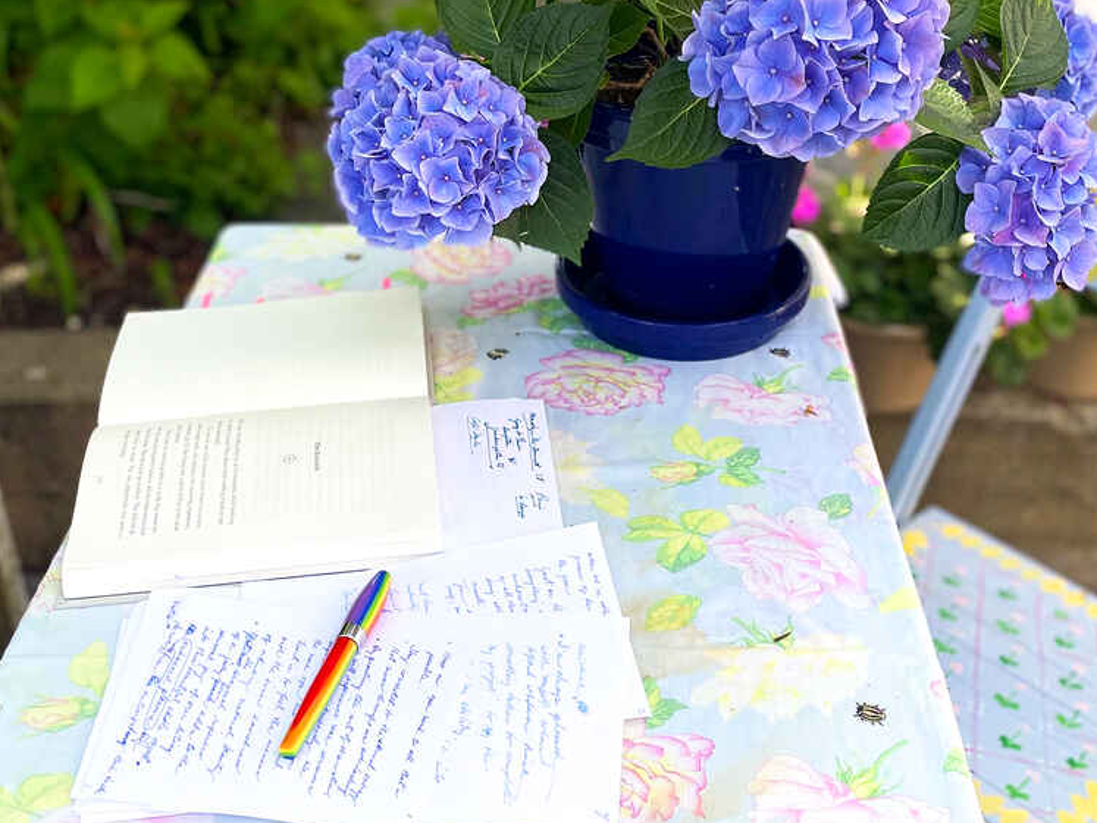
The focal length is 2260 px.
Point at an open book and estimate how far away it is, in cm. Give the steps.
Location: (259, 447)
Endpoints: (74, 515), (426, 382)
Size in the image = √((426 - 74)² + (515 - 382)²) = 376 px
True size ≈ 24.8 cm
Distance from the camera = focal length × true size / size in the image = 2260 × 24.8 / 376 = 149.1 cm
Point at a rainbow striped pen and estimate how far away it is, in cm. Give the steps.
Location: (337, 662)
Endpoints: (284, 756), (385, 573)
Size in the image = √((385 - 284)² + (756 - 573)²) = 209 px
True size ≈ 12.2 cm
Distance from the camera = focal length × true size / size in the image = 2260 × 12.2 / 209 = 131.9 cm
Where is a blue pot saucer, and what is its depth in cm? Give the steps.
Location: (683, 334)
Endpoints: (571, 310), (804, 304)
Size in the image = √((804 - 571)² + (310 - 304)²) = 233 px
True size ≈ 16.5 cm
Distance from the camera = focal length × true size / size in the image = 2260 × 16.5 / 233 = 160.0 cm
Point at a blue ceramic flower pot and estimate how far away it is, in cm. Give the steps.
Location: (685, 225)
Endpoints: (594, 196), (776, 254)
Size in the image = √((776 - 594)² + (254 - 196)²) = 191 px
True size ≈ 13.3 cm
Distance from the camera = focal length × true size / size in the image = 2260 × 13.3 / 191 = 157.4 cm
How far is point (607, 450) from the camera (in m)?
1.516
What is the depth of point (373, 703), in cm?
130.7
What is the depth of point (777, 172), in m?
1.555
